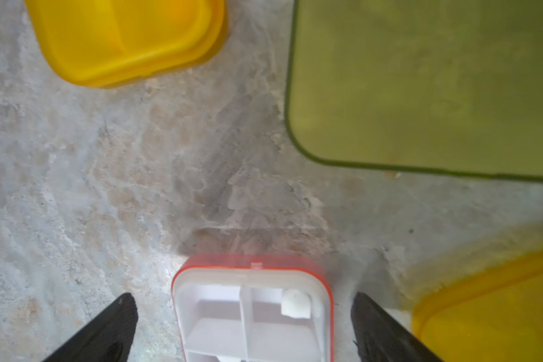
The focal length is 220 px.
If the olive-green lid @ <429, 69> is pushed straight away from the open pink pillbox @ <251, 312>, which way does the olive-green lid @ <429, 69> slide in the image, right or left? Right
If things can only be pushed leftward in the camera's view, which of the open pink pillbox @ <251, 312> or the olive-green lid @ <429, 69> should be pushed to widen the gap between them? The open pink pillbox
